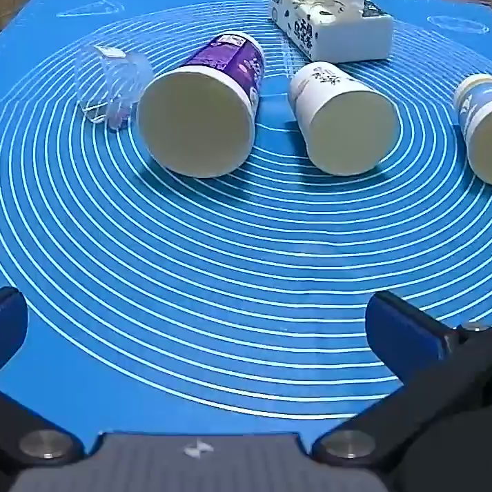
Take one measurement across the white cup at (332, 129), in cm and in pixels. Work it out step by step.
Actual size ≈ 6.7 cm
Opposite edges: (312, 164), (360, 82)
Size in pixels = √((360 − 312)² + (164 − 82)²) = 95 px
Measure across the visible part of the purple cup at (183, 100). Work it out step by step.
Actual size ≈ 7.9 cm
Opposite edges: (141, 95), (257, 110)
Size in pixels = √((257 − 141)² + (110 − 95)²) = 117 px
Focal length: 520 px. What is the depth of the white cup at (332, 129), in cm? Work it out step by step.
Distance from the camera = focal length × actual size ÷ size in pixels = 520 × 6.7 ÷ 95 = 36.7 cm
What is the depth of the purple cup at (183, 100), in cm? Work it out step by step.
Distance from the camera = focal length × actual size ÷ size in pixels = 520 × 7.9 ÷ 117 = 35.1 cm
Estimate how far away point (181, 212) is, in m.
0.343
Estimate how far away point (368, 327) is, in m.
0.137
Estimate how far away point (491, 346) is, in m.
0.083
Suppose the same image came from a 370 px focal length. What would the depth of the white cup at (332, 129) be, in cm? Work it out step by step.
Distance from the camera = focal length × actual size ÷ size in pixels = 370 × 6.7 ÷ 95 = 26.1 cm
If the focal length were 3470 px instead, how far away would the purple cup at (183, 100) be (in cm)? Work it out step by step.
Distance from the camera = focal length × actual size ÷ size in pixels = 3470 × 7.9 ÷ 117 = 234.3 cm
